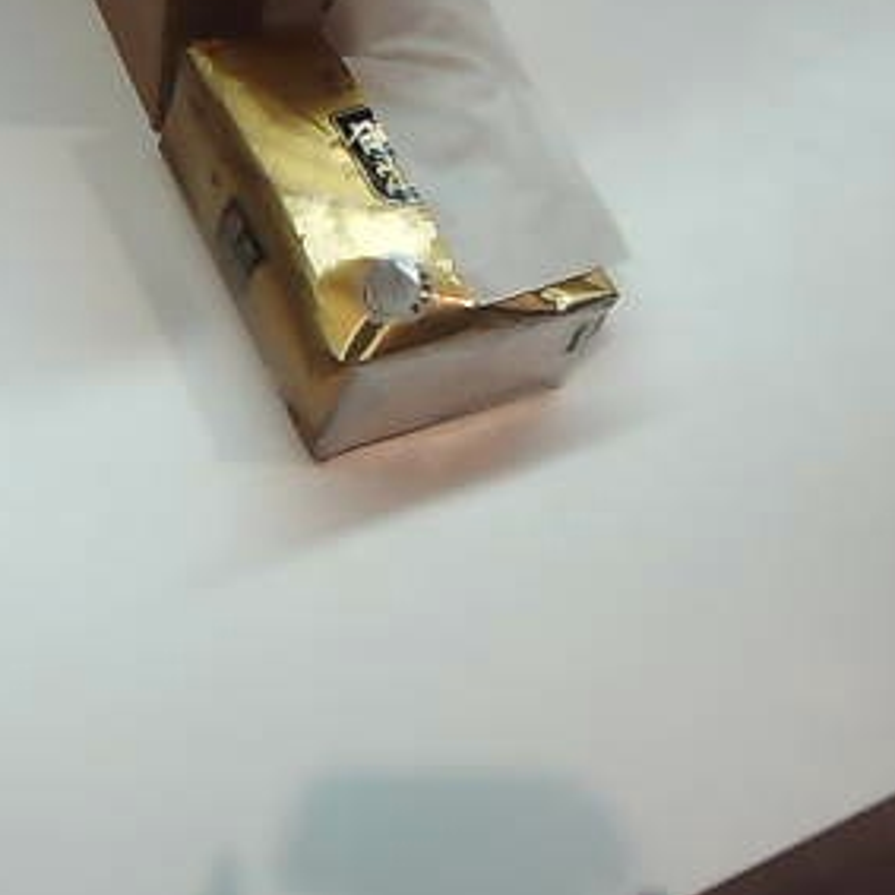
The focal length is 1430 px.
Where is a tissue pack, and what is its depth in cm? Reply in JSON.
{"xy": [381, 346], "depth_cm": 43.1}
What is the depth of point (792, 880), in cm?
42.9
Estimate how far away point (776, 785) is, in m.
0.44
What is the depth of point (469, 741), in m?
0.43
